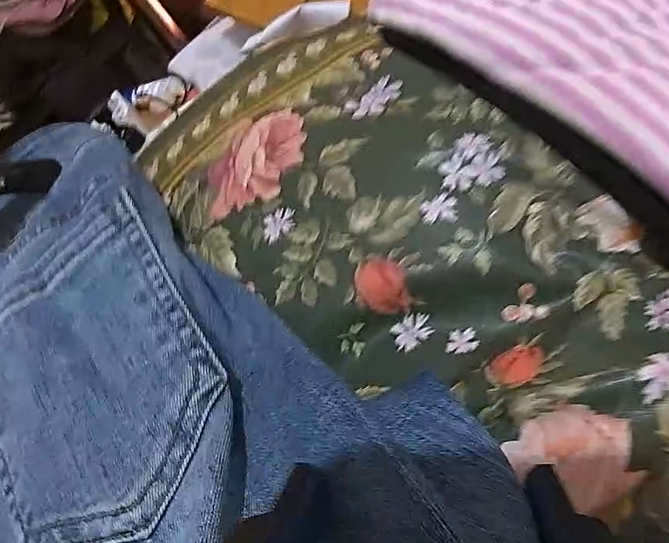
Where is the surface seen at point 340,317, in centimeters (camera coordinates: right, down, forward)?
(0.2, 1.6, 17.1)

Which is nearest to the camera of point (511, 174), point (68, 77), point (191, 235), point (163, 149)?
point (511, 174)

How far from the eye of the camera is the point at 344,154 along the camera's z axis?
190 mm

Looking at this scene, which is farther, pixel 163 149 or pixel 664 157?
pixel 163 149

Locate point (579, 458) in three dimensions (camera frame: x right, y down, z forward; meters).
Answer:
(0.064, 0.048, 0.107)

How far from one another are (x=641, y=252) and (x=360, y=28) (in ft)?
0.596

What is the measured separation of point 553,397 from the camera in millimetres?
125

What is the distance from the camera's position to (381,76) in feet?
0.681

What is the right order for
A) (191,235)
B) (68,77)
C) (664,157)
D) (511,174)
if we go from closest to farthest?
(664,157)
(511,174)
(191,235)
(68,77)

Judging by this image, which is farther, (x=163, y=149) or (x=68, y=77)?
(x=68, y=77)

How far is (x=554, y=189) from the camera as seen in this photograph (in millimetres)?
161

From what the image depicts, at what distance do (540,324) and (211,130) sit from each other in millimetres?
178

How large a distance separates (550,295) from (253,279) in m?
0.112

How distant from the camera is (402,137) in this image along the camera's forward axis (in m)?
0.185

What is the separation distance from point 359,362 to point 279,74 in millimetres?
156

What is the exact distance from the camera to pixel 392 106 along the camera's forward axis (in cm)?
19.5

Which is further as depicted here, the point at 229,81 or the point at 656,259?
the point at 229,81

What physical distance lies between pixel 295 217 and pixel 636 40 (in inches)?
6.37

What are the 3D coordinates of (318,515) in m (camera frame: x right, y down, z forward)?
(-0.005, 0.052, 0.094)

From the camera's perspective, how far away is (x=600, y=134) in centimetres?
15.1

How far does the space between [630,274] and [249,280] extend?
14.4cm

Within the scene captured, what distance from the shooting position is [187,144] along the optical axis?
0.763ft

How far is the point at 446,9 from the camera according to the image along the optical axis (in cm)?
21.1
